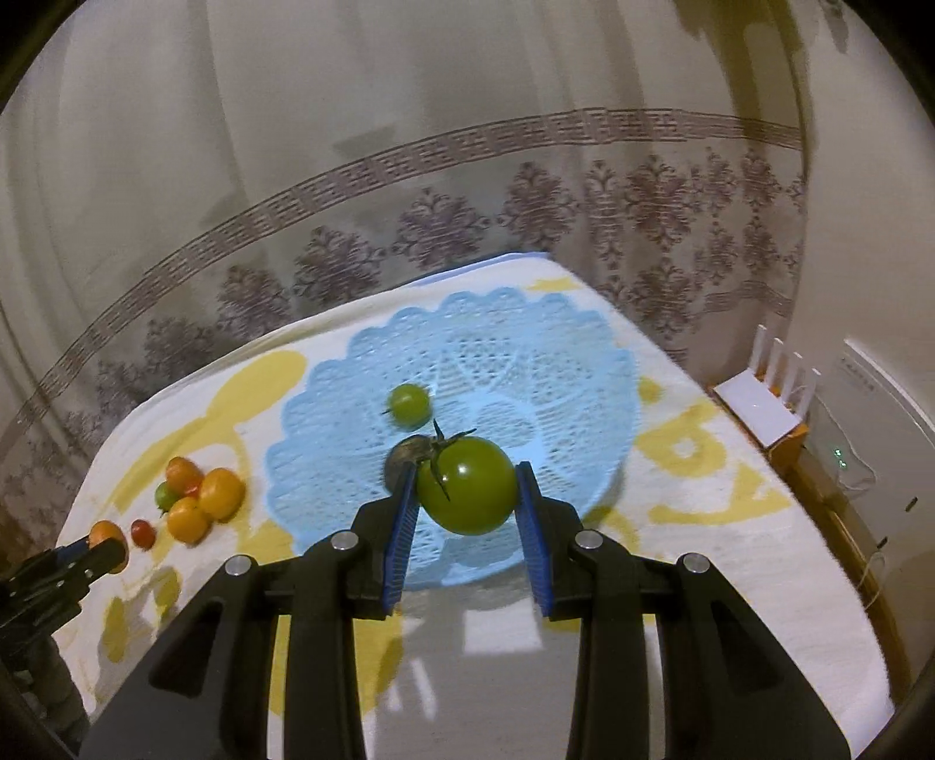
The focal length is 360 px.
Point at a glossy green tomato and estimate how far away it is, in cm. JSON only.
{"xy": [475, 470], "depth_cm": 10.5}
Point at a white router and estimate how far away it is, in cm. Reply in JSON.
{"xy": [748, 397], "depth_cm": 68.9}
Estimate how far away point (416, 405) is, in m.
0.242
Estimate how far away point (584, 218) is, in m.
0.455
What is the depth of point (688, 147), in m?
0.350
